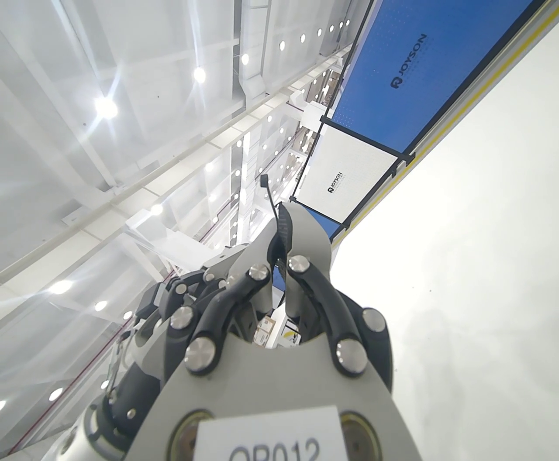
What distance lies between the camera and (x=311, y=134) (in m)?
10.573

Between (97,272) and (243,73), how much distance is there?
8.387m

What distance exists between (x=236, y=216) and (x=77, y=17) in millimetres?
7342

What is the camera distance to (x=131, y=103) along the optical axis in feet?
17.466

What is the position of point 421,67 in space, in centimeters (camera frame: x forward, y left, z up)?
(171.0, -121.1, 134.7)

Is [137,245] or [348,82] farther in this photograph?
[137,245]

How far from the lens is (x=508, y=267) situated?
156 millimetres

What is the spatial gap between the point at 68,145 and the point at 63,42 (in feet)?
6.851

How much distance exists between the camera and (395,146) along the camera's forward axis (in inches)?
87.66

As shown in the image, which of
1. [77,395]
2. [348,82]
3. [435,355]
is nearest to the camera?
[435,355]

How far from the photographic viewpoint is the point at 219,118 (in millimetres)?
7747

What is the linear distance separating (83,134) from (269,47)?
708.5 cm

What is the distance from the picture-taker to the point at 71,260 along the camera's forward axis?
493.3 cm

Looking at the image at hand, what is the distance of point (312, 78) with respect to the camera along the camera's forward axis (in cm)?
1003.1

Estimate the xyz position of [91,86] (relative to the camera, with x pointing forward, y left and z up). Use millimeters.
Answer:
(4520, 4475, 3177)

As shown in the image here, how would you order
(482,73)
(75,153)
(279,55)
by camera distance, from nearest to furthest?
1. (482,73)
2. (75,153)
3. (279,55)

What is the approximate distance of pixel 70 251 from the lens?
5.015 metres

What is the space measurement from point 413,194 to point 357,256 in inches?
7.41

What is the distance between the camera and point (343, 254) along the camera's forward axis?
2.000ft

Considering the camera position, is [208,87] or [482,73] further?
[208,87]

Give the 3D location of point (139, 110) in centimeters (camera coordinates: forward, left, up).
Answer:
(553.4, 408.7, 319.1)

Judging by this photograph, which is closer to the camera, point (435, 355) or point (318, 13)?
point (435, 355)

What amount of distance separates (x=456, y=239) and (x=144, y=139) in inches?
303.38
